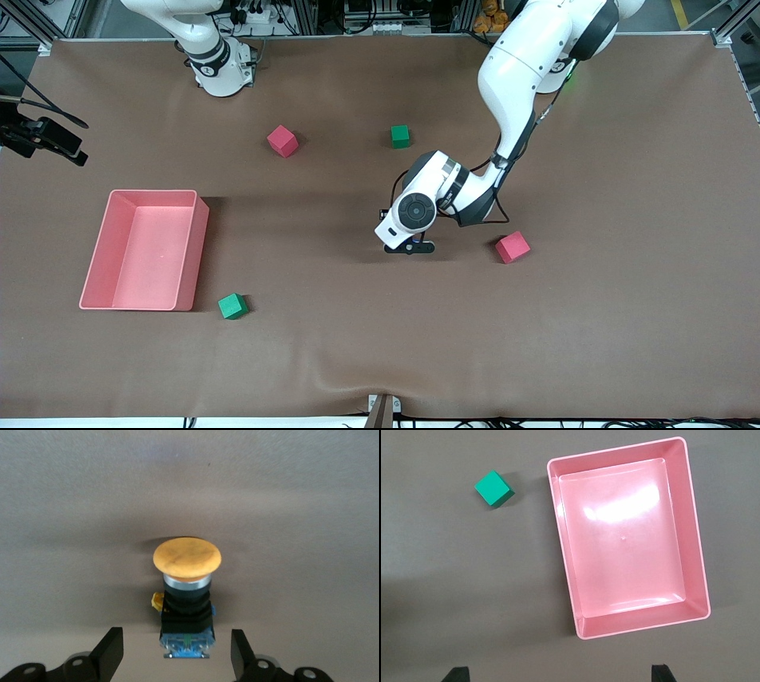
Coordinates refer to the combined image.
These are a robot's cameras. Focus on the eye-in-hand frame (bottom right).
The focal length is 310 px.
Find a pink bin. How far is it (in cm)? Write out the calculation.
Position in the image: (699, 573)
Edges: (615, 448), (647, 628)
Size in the image = √((647 − 615)² + (628 − 448)²) = 183 px
Actual size ≈ 32.7 cm
Distance = focal length × actual size ÷ size in the image = 310 × 32.7 ÷ 183 = 55.4 cm
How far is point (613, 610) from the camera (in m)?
0.65
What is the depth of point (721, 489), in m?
0.62
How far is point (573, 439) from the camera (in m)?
0.62
